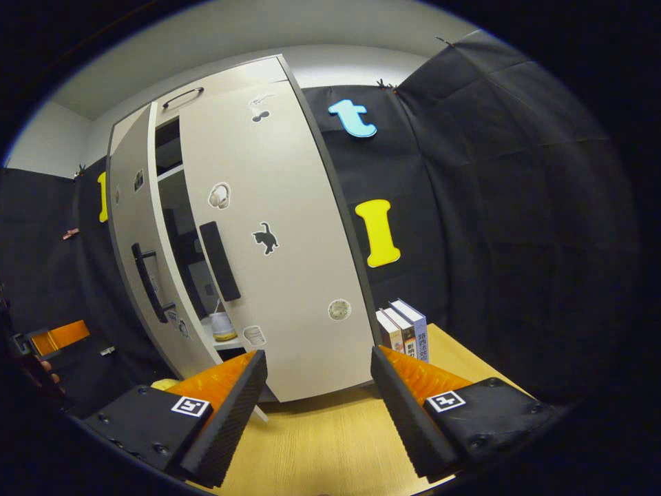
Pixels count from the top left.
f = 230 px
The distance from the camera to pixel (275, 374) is 37.3 centimeters.
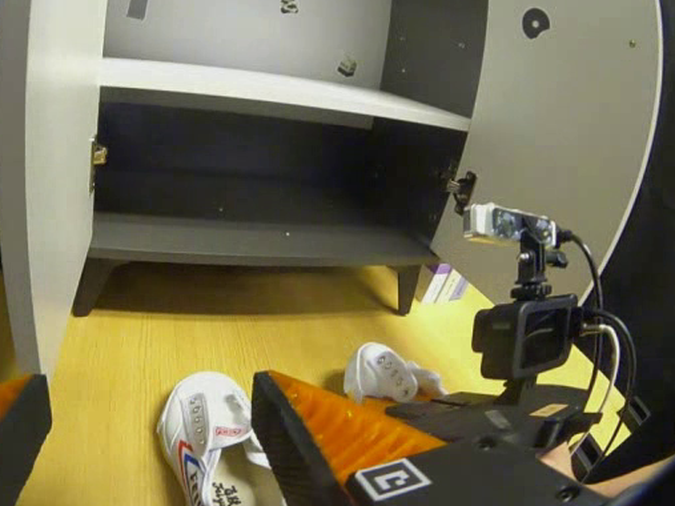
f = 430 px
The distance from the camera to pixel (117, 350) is 43.0 centimeters.
